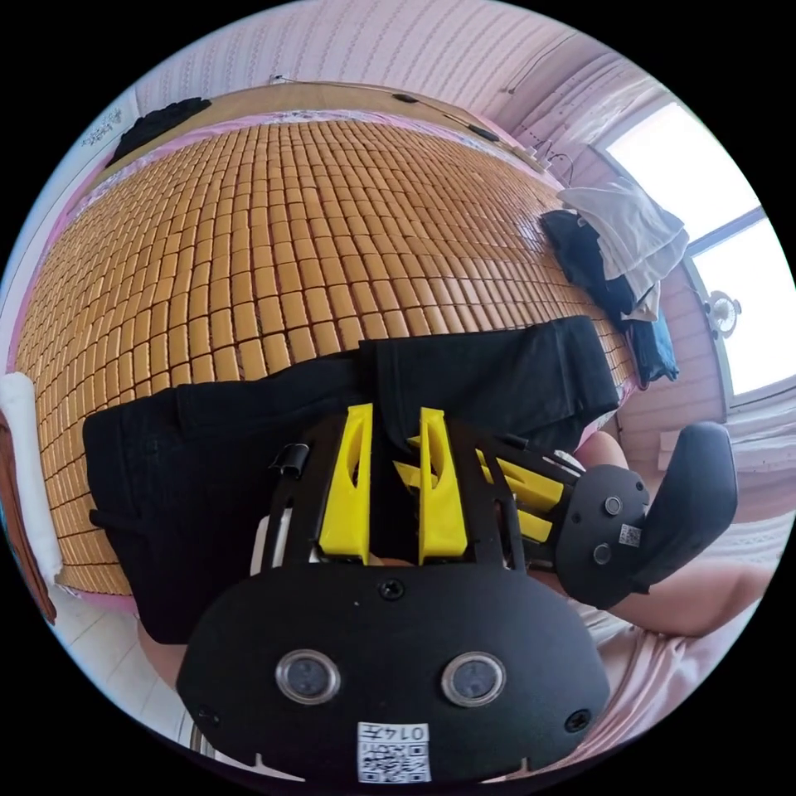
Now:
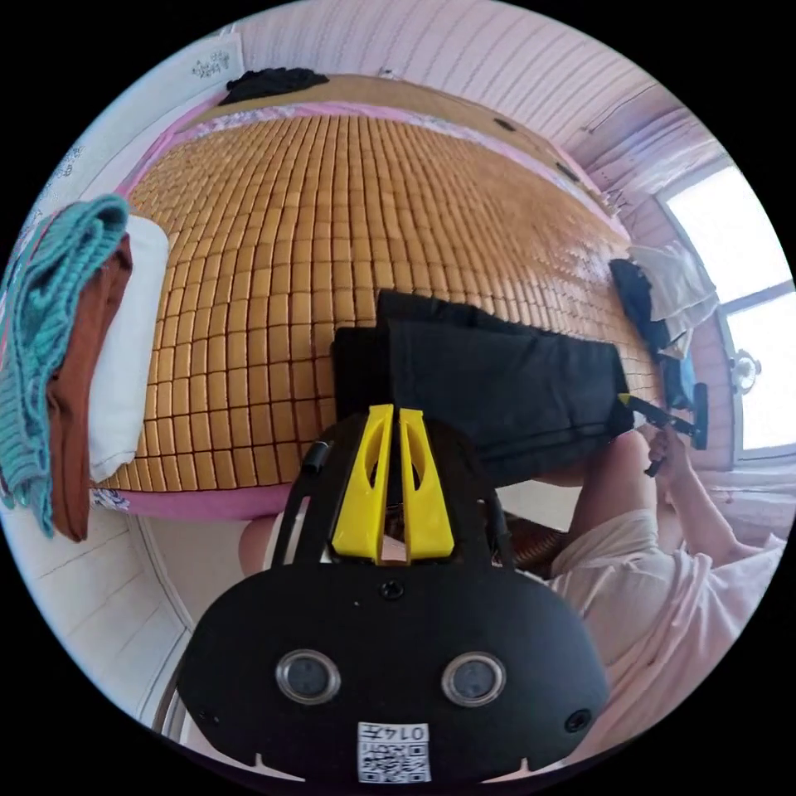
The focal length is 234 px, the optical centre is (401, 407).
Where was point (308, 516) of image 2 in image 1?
on the gripper
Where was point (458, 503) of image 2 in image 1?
on the gripper
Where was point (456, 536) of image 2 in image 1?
on the gripper
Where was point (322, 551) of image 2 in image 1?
on the gripper
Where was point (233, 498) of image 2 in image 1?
out of view
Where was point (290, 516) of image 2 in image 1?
on the gripper
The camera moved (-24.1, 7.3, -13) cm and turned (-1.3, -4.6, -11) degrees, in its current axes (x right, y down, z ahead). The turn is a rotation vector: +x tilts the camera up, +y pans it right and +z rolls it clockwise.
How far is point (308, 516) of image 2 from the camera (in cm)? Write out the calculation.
Same point in image 1: it moves with the camera, so can't triangulate
Depth ≈ 6.7 cm
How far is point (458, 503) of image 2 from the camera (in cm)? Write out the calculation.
Same point in image 1: it moves with the camera, so can't triangulate
Depth ≈ 7.3 cm
